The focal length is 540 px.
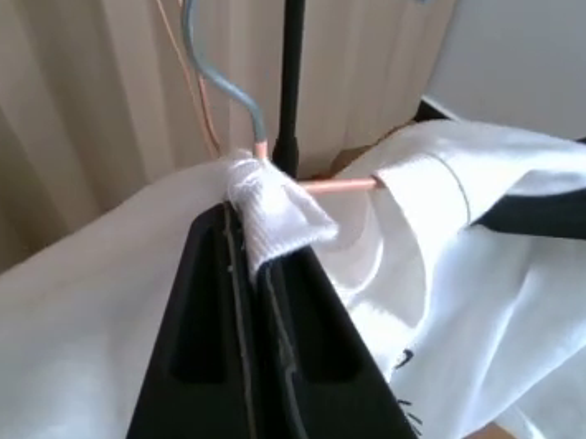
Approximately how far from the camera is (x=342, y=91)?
1443mm

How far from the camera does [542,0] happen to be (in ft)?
4.868

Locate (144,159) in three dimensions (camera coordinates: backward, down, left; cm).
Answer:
(-104.3, -12.1, 29.6)

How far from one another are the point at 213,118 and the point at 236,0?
24.1 centimetres

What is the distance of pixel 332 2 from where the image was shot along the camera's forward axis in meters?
1.158

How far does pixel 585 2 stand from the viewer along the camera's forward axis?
1.453 metres

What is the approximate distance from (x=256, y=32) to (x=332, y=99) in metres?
0.433

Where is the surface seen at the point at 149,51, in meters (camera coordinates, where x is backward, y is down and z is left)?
(-0.896, -0.285, 0.244)

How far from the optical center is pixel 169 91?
979mm

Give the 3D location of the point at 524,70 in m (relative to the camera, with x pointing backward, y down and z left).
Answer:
(-1.628, -0.410, -0.624)

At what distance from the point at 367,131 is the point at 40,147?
106.4 cm

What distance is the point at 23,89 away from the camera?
2.561 ft

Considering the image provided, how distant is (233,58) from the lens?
1.034 m

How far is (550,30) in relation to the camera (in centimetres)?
153.0

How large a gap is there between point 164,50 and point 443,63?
1059mm

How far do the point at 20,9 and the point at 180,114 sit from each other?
14.77 inches

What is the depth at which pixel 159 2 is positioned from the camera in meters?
0.837
